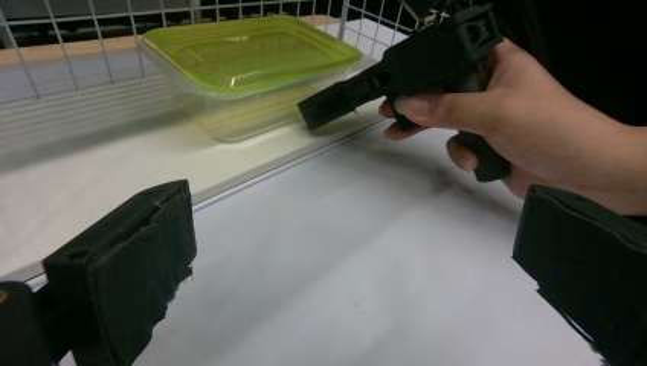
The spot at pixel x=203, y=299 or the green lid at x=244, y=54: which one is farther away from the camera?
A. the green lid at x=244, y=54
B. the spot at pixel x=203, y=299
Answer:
A. the green lid at x=244, y=54
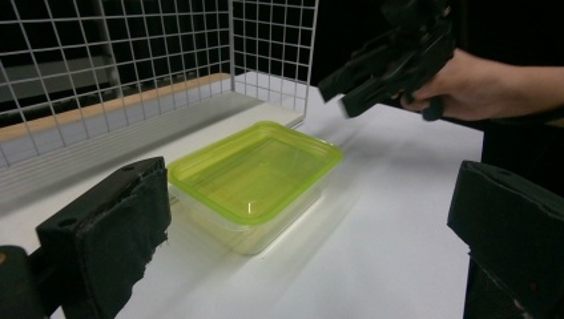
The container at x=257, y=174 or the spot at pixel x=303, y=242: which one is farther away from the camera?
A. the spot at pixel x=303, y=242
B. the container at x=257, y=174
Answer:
B. the container at x=257, y=174
